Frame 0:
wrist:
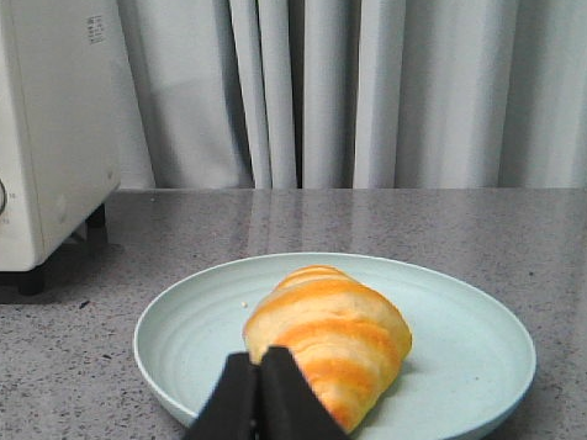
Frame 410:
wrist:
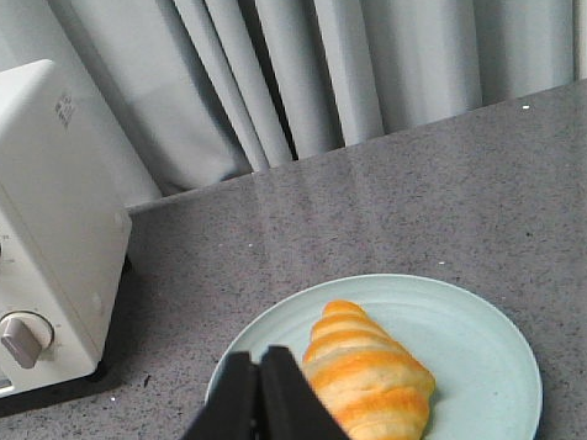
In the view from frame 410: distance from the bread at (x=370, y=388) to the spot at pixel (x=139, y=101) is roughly 47.2cm
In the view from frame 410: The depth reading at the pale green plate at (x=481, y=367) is 37.8cm.
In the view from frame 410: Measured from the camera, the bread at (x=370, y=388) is 33.4cm away.
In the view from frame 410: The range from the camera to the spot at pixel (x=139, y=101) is 68.5cm.
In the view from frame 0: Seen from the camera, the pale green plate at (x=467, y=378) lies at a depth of 30.8cm.
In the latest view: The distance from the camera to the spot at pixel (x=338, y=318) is 39.5cm.
